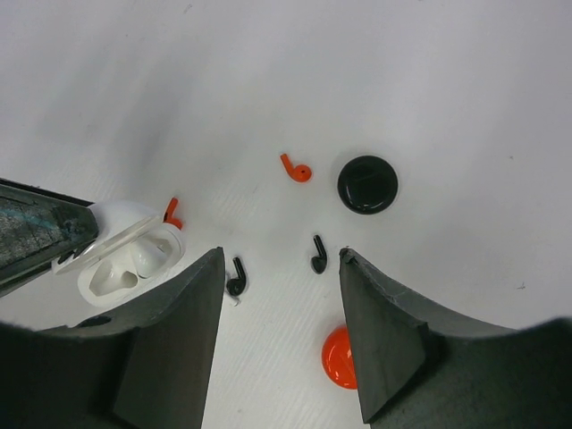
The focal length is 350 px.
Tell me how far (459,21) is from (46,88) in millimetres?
388

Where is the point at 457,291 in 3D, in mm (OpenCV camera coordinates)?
(142, 63, 288)

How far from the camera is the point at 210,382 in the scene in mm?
302

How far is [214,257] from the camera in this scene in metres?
0.132

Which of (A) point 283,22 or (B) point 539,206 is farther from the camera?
(A) point 283,22

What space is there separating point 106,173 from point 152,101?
0.260 feet

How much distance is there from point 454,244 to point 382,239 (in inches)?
2.33

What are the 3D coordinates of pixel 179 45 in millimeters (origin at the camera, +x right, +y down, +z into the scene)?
(-100, -159, 324)

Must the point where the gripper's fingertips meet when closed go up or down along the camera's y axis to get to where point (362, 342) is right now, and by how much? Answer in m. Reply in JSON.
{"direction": "down", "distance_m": 0.022}

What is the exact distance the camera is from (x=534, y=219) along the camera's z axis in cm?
28.6

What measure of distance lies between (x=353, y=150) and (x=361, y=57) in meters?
0.084

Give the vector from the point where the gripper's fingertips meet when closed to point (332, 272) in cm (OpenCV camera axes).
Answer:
(4.2, 3.1, 14.9)

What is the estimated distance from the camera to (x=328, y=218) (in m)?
0.301

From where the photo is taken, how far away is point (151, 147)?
0.320 meters

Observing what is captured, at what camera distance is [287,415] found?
11.59 inches

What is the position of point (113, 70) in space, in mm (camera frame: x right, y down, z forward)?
(-164, -138, 328)

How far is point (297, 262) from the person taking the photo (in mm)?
301

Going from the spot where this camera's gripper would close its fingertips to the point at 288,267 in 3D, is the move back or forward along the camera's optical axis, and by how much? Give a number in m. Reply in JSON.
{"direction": "forward", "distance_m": 0.152}

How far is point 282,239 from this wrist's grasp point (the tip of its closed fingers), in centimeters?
15.4

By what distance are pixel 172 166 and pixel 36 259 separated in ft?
0.667

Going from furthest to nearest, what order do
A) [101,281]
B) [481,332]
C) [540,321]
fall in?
[540,321], [101,281], [481,332]

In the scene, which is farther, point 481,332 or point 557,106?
point 557,106

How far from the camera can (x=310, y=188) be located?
0.999 ft

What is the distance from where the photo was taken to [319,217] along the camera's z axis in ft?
0.991

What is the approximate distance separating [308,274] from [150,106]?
21.1 centimetres

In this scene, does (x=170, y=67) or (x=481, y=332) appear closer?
(x=481, y=332)

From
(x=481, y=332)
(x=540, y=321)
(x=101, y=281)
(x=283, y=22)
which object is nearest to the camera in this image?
(x=481, y=332)
